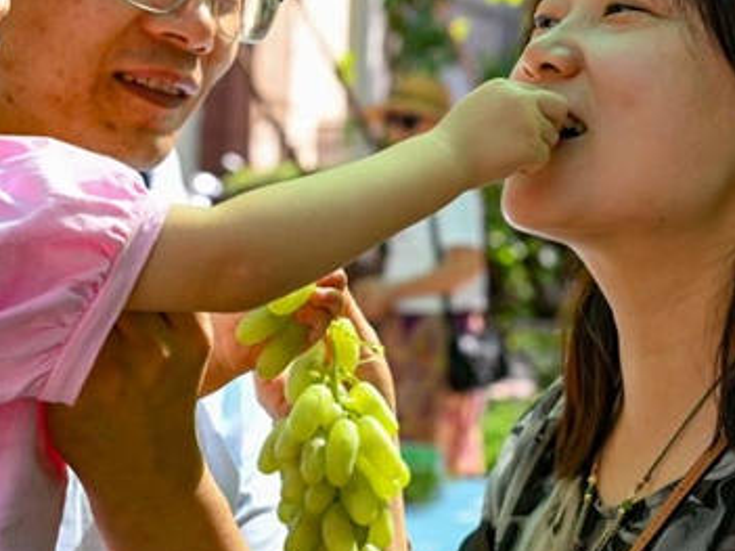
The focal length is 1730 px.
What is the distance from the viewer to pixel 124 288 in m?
1.43

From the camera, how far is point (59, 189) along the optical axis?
1.41m

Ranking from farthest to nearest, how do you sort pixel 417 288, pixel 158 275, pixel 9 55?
1. pixel 417 288
2. pixel 9 55
3. pixel 158 275

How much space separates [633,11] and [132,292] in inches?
24.0

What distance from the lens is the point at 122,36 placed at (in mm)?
2069

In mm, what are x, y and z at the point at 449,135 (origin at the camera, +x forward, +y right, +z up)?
(1560, 74, 126)

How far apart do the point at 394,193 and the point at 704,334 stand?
0.44 m

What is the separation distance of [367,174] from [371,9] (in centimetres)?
1262

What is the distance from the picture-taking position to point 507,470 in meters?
2.09

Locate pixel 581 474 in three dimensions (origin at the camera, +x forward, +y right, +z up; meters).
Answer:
(1.92, 0.23, -0.22)

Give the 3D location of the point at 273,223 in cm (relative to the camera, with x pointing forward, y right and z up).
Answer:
(146, -8, 4)

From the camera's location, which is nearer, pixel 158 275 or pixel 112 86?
pixel 158 275

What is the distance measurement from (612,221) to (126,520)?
1.81ft

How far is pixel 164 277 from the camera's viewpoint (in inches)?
57.0

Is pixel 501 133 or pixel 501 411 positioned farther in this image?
pixel 501 411

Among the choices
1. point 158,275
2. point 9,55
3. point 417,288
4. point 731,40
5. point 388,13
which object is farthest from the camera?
point 388,13

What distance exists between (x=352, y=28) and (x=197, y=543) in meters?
11.5

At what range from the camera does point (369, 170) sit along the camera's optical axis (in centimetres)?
151

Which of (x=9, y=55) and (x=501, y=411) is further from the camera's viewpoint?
(x=501, y=411)

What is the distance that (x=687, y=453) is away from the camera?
1708mm

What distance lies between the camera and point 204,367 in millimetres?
1613

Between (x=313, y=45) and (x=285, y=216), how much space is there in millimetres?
15025

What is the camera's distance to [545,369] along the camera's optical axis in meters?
9.50
